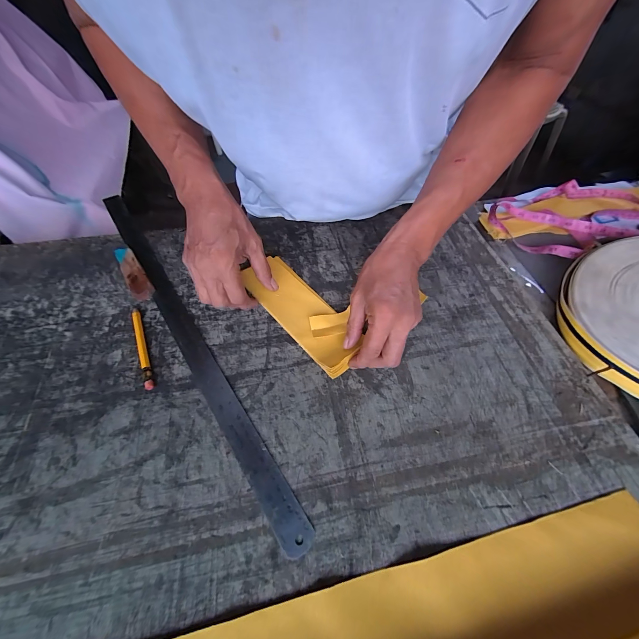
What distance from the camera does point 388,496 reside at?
254mm

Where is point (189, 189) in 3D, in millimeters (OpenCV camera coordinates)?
(-138, -138, 296)

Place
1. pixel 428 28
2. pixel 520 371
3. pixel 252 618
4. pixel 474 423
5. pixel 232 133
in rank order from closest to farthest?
pixel 428 28
pixel 252 618
pixel 232 133
pixel 474 423
pixel 520 371

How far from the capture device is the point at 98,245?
0.449 metres

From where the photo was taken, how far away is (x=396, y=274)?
272 mm

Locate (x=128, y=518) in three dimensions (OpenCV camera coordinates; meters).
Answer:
(-0.170, 0.178, 0.249)

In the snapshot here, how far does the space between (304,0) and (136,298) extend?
0.366 m

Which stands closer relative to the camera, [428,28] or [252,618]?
[428,28]

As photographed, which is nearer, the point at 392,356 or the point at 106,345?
the point at 392,356

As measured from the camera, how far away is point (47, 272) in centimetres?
41.7

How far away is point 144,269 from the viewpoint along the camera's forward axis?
40.8 cm

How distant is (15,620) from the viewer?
214 millimetres

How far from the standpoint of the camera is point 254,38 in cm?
18.7

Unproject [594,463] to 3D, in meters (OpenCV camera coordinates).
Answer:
(0.263, 0.138, 0.267)

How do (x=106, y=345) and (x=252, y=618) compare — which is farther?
(x=106, y=345)

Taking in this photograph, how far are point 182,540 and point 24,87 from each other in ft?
5.551

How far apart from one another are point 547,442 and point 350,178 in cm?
34.1

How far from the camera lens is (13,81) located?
1035mm

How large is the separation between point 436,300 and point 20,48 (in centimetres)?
194.2

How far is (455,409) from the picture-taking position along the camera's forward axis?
11.63 inches

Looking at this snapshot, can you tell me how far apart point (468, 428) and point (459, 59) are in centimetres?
31.9

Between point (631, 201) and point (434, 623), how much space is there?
25.69 inches

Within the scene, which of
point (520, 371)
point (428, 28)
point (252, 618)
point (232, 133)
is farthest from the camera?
point (520, 371)
